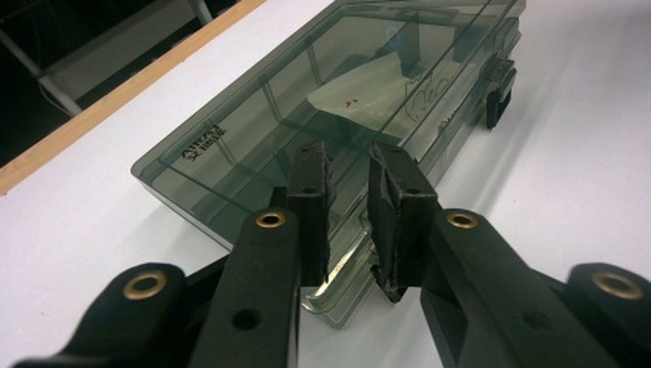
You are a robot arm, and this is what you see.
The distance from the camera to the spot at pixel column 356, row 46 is 10.6 inches.
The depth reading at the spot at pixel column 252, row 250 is 2.6 inches.
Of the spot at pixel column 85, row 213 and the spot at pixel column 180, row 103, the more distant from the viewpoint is the spot at pixel column 180, row 103.
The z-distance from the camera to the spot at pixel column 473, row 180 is 7.0 inches.
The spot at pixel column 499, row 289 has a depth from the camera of 2.3 inches.
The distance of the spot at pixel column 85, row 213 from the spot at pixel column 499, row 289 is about 10.7 inches.
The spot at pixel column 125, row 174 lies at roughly 10.1 inches from the camera.
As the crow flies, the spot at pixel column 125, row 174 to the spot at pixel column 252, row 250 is 9.3 inches.
